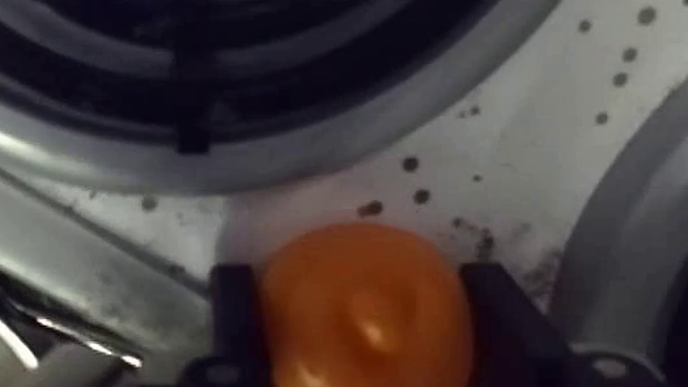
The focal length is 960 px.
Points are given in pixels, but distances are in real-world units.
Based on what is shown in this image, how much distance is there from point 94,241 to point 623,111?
0.294 feet

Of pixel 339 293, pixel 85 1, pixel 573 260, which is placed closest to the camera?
pixel 85 1

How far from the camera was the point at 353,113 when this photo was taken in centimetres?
14.6

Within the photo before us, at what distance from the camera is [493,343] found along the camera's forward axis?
6.02 inches

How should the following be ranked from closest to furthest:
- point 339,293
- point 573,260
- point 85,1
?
point 85,1 < point 339,293 < point 573,260

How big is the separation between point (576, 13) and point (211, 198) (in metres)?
0.064

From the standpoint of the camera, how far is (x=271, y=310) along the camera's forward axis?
0.505ft

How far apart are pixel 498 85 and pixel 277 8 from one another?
40 millimetres

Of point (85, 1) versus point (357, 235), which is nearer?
point (85, 1)

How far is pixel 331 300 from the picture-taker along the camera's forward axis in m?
0.153

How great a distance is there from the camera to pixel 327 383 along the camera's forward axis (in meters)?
0.150

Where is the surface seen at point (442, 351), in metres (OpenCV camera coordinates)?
(0.015, 0.025, 0.155)

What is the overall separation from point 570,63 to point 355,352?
2.27 inches

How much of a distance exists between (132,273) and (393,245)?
0.142ft

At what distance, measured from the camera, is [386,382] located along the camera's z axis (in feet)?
0.503

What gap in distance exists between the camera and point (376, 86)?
0.474 feet

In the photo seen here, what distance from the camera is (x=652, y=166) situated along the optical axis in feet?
0.548

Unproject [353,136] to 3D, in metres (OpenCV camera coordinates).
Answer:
(0.001, -0.009, 0.148)

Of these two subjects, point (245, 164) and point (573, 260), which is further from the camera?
point (573, 260)

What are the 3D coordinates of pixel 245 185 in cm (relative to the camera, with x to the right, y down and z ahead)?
(-1.6, -0.1, 15.0)

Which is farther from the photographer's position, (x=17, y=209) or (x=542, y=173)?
(x=542, y=173)

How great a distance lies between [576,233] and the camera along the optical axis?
17.4cm
